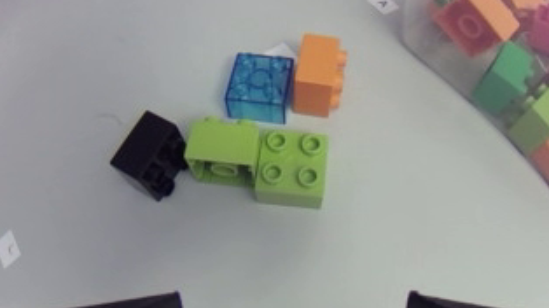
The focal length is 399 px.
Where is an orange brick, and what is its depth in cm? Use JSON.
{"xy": [319, 75], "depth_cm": 18.5}
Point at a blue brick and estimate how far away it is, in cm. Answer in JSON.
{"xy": [257, 86], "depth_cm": 19.7}
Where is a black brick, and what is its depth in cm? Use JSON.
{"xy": [147, 154], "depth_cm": 17.1}
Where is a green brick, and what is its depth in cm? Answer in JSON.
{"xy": [268, 163], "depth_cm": 18.1}
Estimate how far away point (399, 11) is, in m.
0.240
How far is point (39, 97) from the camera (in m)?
0.217
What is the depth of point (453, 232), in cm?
19.3
